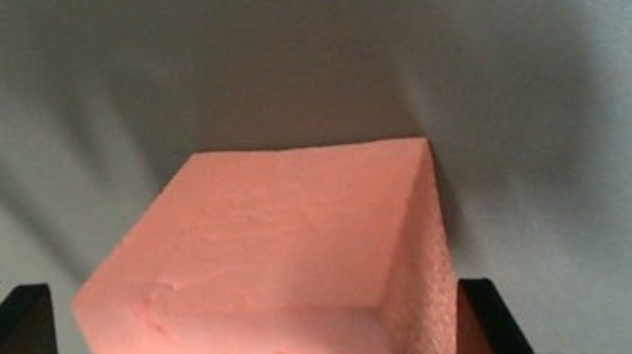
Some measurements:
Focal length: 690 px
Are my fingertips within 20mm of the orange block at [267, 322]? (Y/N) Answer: N
